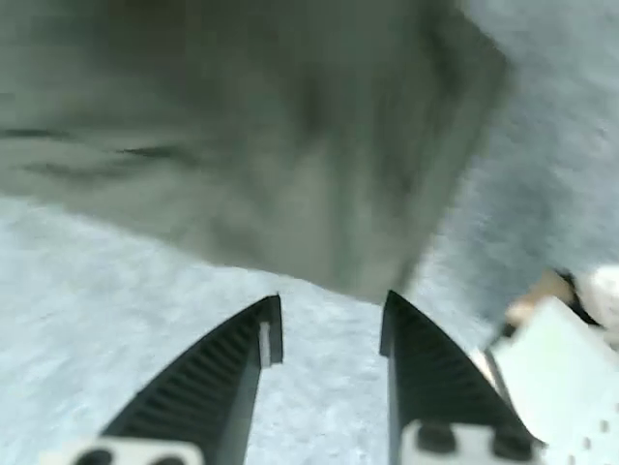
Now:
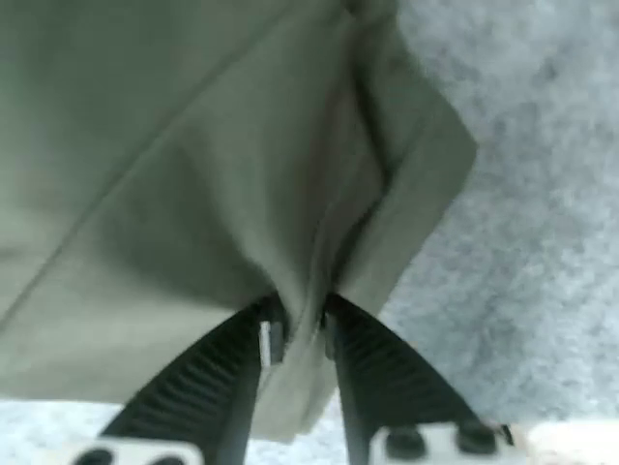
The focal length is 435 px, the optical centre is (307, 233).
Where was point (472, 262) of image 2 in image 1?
[534, 139]
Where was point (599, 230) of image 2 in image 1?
out of view
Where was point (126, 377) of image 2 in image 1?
[290, 235]
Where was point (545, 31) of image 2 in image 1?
out of view
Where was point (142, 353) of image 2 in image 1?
[301, 217]
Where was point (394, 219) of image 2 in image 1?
[477, 103]
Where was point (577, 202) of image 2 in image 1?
[607, 89]
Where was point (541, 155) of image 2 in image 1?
[576, 54]
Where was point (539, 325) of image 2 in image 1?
[590, 194]
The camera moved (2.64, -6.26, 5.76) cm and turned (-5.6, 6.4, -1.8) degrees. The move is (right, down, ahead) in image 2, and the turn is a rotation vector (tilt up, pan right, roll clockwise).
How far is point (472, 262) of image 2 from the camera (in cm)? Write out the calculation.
Same point in image 1: (534, 139)
Lens distortion: small
Corrected for the turn = (534, 139) rotated by (5.6, -6.4, 1.8) degrees = (483, 106)
Disparity in y = 106 - 262 = -156 px
Pixels from centre = 106 - 233 = -127 px
Depth = (focal length * move down - pixels from centre * move ahead) / disparity = (435 * (-6.26) - (-127) * 5.76) / (-156) = (-2723.1 - (-731.52)) / (-156) = -1991.58 / (-156) = 12.8 cm
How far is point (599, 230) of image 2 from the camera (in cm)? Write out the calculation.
Same point in image 1: out of view, so can't triangulate
Depth ≈ 12.8 cm
